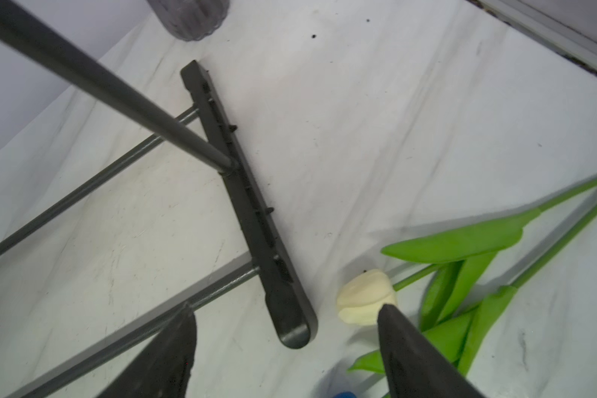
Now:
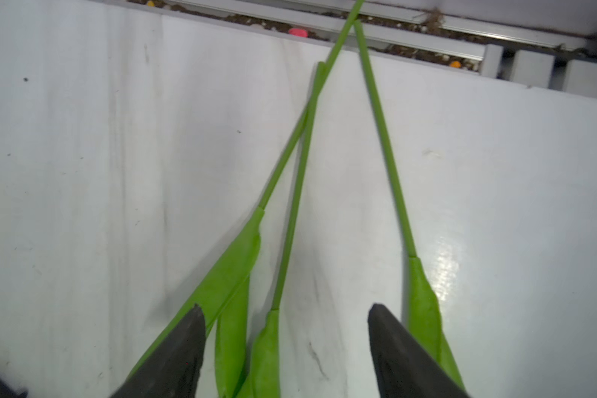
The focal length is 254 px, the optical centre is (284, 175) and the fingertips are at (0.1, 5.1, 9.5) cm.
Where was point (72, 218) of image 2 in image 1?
[359, 126]
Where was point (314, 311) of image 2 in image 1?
[542, 314]
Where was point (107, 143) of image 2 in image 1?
[412, 93]
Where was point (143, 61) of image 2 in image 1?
[473, 52]
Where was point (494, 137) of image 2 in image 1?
out of view
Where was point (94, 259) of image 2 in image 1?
[362, 161]
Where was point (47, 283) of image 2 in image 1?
[319, 155]
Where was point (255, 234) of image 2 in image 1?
[521, 227]
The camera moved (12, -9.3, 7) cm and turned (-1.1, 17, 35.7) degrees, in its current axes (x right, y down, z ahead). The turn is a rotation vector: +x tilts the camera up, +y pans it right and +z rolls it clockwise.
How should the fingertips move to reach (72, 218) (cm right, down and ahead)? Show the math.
In image 1: (359, 126)
Lens distortion: small
Without the rotation = (359, 126) rotated by (1.1, -17, -35.7) degrees = (243, 111)
Disparity in x = 243 - 72 = 171 px
Pixels from centre = 243 - 284 = -41 px
Depth = (focal length * move right - pixels from centre * move ahead) / disparity = (254 * 12 - (-41) * 7) / 171 = (3048 - (-287)) / 171 = 3335 / 171 = 19.5 cm
Right of the camera ≈ -16.3 cm
Down from the camera ≈ 3.1 cm
From the fingertips = (right, down, depth) - fingertips = (-16.3, 3.1, 19.5) - (0.1, 5.1, 9.5) = (-16.4, -2.0, 10.0) cm
Is that point where the fingertips would close? no
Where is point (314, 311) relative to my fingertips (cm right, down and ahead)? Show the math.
In image 1: (542, 314)
Lens distortion: small
Without the rotation = (542, 314) rotated by (1.1, -17, -35.7) degrees = (445, 161)
Disparity in y = 161 - 311 = -150 px
Pixels from centre = 161 - 175 = -14 px
Depth = (focal length * move down - pixels from centre * move ahead) / disparity = (254 * (-9.3) - (-14) * 7) / (-150) = (-2362.2 - (-98)) / (-150) = -2264.2 / (-150) = 15.1 cm
Right of the camera ≈ 1.8 cm
Down from the camera ≈ 7.6 cm
From the fingertips = (right, down, depth) - fingertips = (1.8, 7.6, 15.1) - (0.1, 5.1, 9.5) = (1.7, 2.5, 5.6) cm
Is that point where the fingertips would close? no
